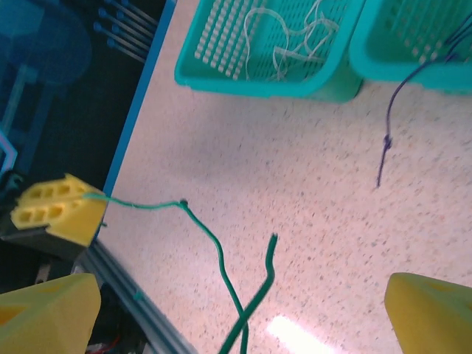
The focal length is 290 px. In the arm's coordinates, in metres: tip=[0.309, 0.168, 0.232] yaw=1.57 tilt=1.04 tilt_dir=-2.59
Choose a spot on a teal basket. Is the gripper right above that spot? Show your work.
Teal basket: at (210, 66)
Going straight down, the gripper lands at: (411, 286)
Error right in the image ~ -0.189 m
Error up in the image ~ 0.309 m
Image right, in the arm's axes = (cos(yaw), sin(yaw)) = (cos(1.57), sin(1.57)) = (0.001, 1.000)
Image up, in the arm's axes = (-sin(yaw), cos(yaw)) = (-1.000, 0.001)
Move = error right * image right + error up * image up = -0.189 * (0.001, 1.000) + 0.309 * (-1.000, 0.001) = (-0.309, -0.189) m
New position = tip + move = (0.309, 0.168) + (-0.309, -0.189) = (0.000, -0.021) m
Length of the move = sqrt((-0.309)**2 + (-0.189)**2) = 0.362 m
Lined up (within 0.02 m)? 0.362 >= 0.02, so no
